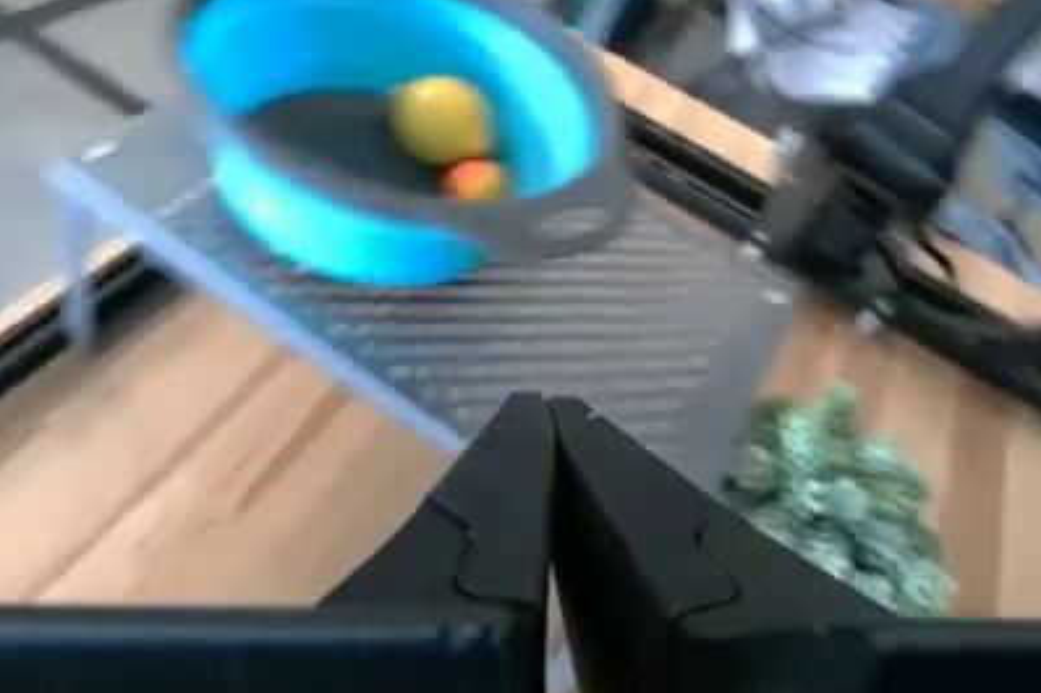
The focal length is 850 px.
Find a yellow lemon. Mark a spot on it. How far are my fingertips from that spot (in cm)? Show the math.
Where the fingertips would meet: at (541, 448), depth ≈ 11.0 cm
Yellow lemon: at (438, 105), depth ≈ 41.7 cm
Ahead = object depth − fingertip depth = 41.7 − 11.0 = 30.7 cm
Right of the fingertips ≈ -2.2 cm
Down from the fingertips ≈ -11.4 cm
Total distance = √(ahead² + right² + down²) = √(30.7² + (-2.2)² + (-11.4)²) = 32.8 cm
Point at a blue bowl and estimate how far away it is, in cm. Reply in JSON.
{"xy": [315, 14], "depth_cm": 42.2}
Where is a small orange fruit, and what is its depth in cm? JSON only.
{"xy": [472, 179], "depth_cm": 40.6}
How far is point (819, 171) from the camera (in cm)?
77.5
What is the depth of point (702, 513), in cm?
7.3
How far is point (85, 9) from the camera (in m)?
2.134
